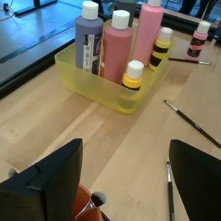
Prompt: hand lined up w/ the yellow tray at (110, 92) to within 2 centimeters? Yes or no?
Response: No

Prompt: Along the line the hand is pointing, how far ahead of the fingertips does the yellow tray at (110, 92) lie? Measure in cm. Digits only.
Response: 27.4

